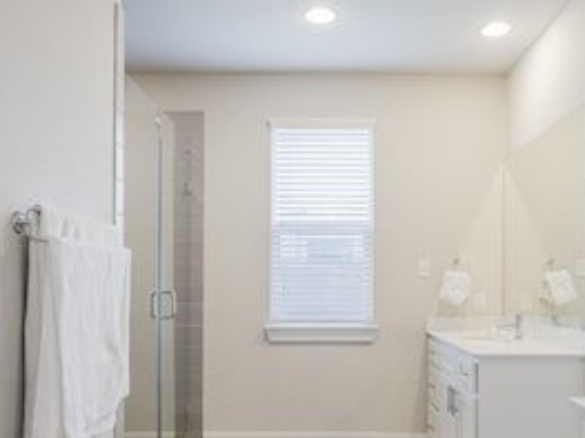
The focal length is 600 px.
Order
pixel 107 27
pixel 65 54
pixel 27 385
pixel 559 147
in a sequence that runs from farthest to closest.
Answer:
pixel 559 147, pixel 107 27, pixel 65 54, pixel 27 385

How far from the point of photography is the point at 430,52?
152 inches

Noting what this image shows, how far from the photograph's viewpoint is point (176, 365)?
12.6 ft

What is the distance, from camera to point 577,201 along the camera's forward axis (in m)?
3.00

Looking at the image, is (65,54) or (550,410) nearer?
(65,54)

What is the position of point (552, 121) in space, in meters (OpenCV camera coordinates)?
(1.45, -0.53, 3.35)

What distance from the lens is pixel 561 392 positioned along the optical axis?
275cm

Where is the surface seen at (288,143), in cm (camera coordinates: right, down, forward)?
(-2, -50, 427)

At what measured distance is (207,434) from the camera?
160 inches

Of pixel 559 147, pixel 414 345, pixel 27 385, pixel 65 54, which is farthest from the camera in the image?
pixel 414 345

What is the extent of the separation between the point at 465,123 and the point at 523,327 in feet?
4.87

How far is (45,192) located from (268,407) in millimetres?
2601

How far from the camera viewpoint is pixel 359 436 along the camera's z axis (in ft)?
13.2

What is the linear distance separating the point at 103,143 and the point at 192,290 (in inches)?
71.9

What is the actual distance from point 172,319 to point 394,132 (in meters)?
1.97

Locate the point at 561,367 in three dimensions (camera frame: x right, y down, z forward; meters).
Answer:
(1.30, 0.72, 2.77)

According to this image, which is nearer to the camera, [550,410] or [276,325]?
[550,410]

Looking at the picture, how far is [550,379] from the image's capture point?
2.76 metres

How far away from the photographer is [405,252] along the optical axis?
416 cm

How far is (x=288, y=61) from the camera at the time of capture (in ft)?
13.4

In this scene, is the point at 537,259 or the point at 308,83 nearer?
the point at 537,259

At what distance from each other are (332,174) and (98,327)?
249 cm

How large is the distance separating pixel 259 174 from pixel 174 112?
729 millimetres
